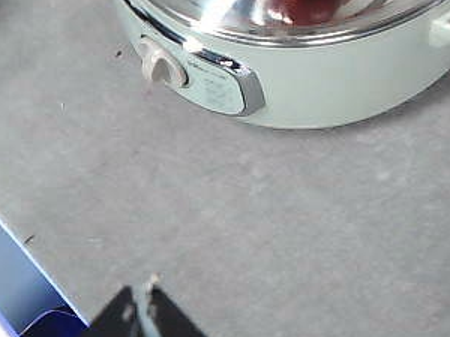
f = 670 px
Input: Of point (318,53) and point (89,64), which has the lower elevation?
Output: point (89,64)
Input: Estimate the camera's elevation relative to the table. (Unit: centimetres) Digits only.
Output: 45.0
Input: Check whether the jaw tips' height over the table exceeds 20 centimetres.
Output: Yes
